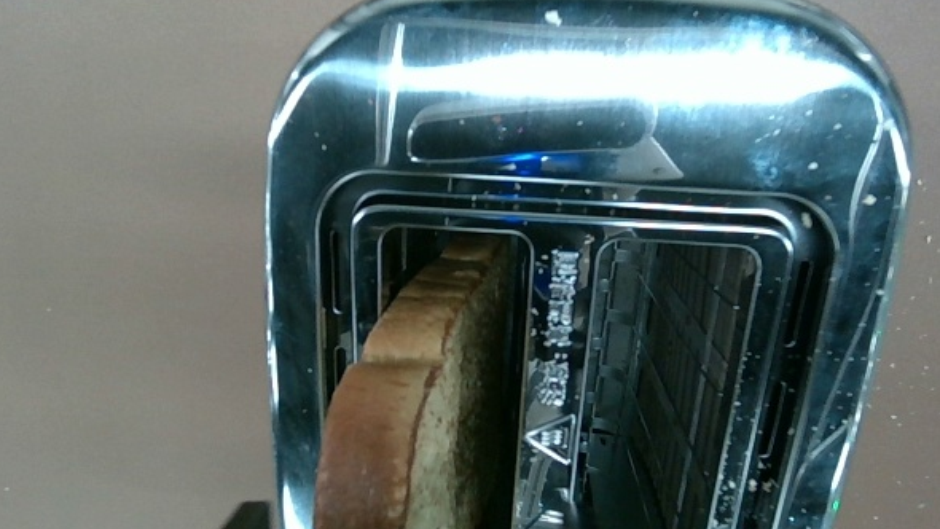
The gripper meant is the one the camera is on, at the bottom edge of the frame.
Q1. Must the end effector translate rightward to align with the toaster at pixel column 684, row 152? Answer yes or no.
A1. Yes

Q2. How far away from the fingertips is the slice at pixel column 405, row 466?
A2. 51 mm away.

